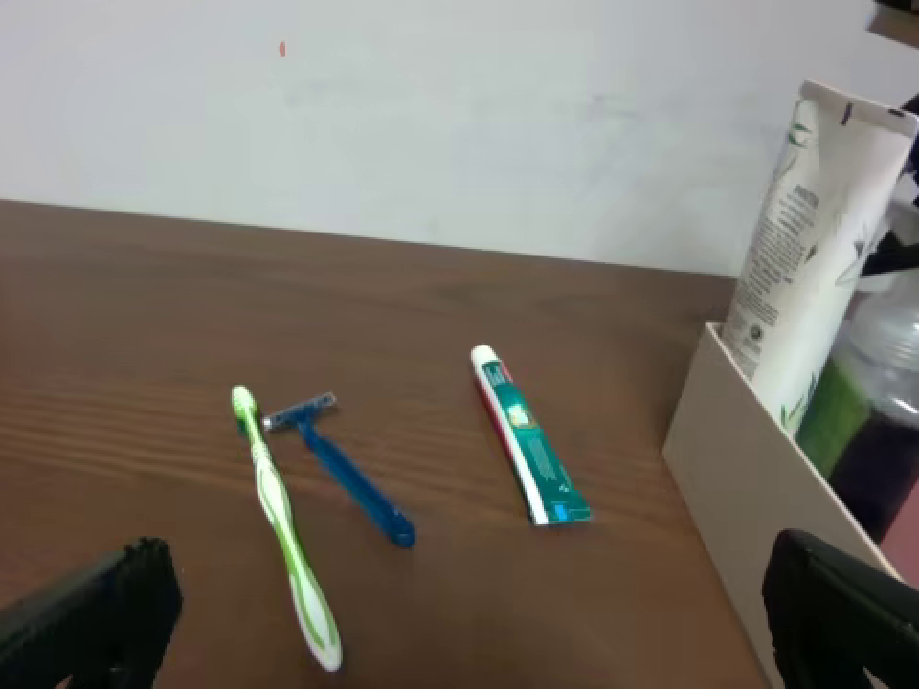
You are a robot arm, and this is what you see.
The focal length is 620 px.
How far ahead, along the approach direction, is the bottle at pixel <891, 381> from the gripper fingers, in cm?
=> 16.4 cm
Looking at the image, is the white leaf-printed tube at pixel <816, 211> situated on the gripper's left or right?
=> right
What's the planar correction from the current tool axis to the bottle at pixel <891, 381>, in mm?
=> right 190 mm, down 60 mm
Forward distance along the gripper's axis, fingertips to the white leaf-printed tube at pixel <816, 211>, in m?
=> 0.185 m
